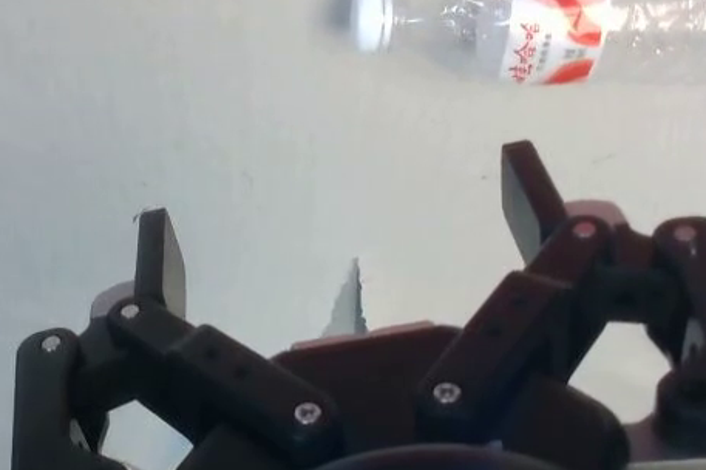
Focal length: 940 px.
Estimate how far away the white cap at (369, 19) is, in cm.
47.0
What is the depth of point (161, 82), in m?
0.556
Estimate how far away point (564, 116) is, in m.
0.575
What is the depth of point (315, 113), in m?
0.571
